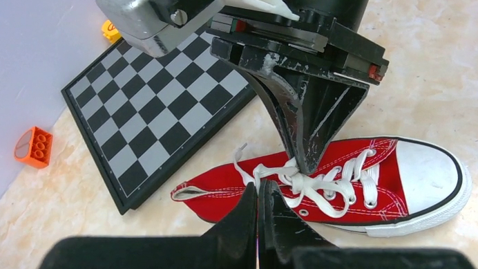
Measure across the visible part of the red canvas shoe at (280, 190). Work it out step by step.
Actual size ≈ 24.4 cm
Endpoints: (171, 195), (470, 183)
Size in the image = sqrt((470 - 171)^2 + (195 - 183)^2) = 299 px
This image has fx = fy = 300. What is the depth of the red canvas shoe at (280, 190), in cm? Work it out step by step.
Depth = focal length * actual size / size in the image = 300 * 24.4 / 299 = 24.5 cm
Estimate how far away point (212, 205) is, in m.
0.273
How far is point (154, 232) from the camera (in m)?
0.347
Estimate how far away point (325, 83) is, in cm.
19.6
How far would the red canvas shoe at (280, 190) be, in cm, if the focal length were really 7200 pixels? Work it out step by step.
Depth = focal length * actual size / size in the image = 7200 * 24.4 / 299 = 587.6 cm
